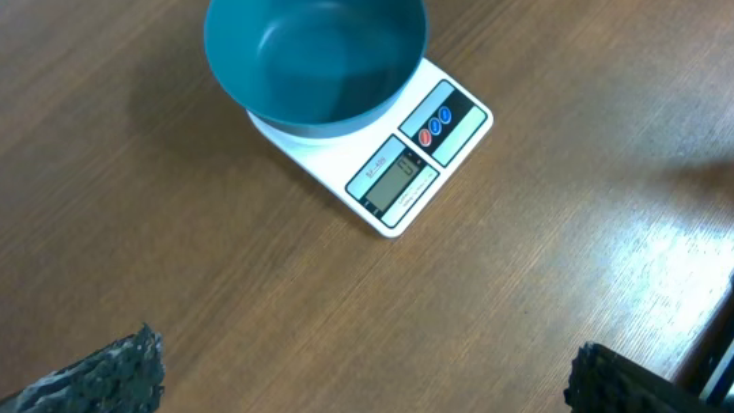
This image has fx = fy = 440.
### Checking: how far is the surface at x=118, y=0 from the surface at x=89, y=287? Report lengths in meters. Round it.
approximately 0.30 m

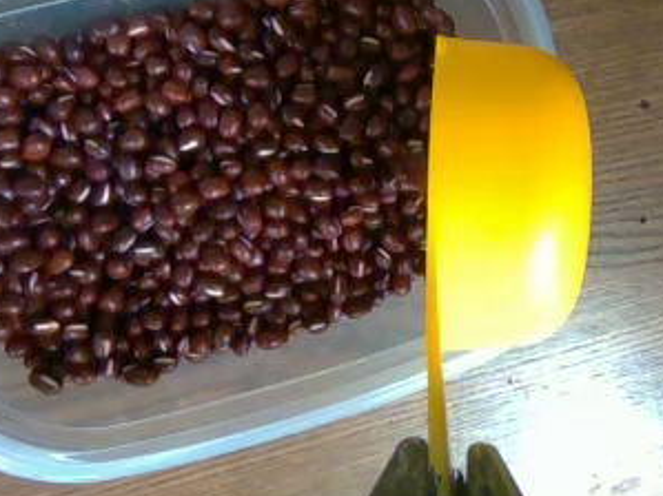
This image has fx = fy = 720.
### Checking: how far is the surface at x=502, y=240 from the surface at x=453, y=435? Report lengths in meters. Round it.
approximately 0.16 m

